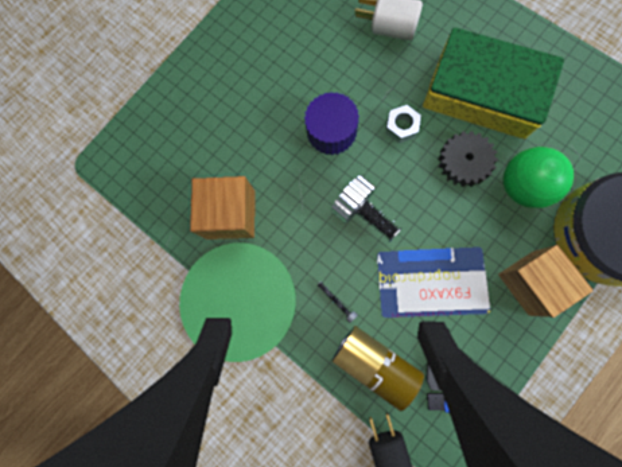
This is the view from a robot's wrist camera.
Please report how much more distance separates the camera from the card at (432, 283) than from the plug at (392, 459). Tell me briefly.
The card at (432, 283) is 4.6cm farther back.
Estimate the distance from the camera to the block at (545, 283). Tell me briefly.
Estimated at 28.6cm.
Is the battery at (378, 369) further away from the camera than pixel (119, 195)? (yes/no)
no
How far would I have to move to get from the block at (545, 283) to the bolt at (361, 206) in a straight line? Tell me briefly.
Around 14.3cm, point to point.
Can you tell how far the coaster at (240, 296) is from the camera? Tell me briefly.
About 32.8cm from the camera.
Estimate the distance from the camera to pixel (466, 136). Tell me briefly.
About 33.3cm.
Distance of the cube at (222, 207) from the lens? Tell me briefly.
30.2cm from the camera.
